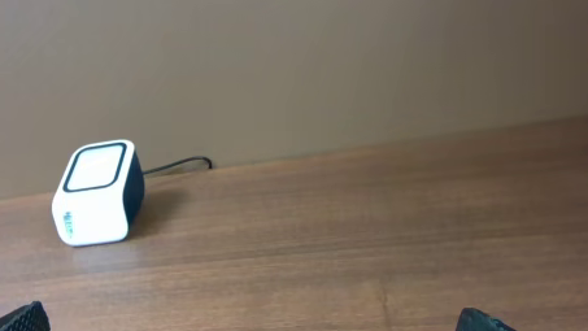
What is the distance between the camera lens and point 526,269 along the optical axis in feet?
1.206

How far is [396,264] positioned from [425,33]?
0.330 meters

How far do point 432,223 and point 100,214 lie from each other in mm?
364

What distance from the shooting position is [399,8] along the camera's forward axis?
558 millimetres

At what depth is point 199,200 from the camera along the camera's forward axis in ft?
1.817

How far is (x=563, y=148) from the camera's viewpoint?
55.0 centimetres

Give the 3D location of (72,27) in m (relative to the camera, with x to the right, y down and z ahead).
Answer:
(-0.303, -0.188, 0.547)

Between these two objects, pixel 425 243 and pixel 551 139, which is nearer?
pixel 425 243

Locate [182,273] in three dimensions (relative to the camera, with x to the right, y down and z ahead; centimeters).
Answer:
(-11.4, 11.0, 41.7)

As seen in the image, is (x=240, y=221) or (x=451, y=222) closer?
(x=451, y=222)

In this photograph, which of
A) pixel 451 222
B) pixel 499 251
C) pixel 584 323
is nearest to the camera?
pixel 584 323

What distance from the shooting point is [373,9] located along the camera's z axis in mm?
557

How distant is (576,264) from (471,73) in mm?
311

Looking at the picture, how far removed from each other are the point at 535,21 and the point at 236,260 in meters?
0.485

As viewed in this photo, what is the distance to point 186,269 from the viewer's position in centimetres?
42.0

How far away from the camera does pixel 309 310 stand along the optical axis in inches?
13.76

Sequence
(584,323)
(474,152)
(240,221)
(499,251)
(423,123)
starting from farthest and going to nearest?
(423,123), (474,152), (240,221), (499,251), (584,323)

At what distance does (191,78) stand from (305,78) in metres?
0.160

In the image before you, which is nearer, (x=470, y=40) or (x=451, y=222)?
(x=451, y=222)

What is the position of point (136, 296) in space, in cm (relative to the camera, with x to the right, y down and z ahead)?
(-15.2, 12.7, 39.1)

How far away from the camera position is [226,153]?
63.6 cm

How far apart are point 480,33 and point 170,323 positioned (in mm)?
517

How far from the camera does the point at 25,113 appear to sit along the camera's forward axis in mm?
594
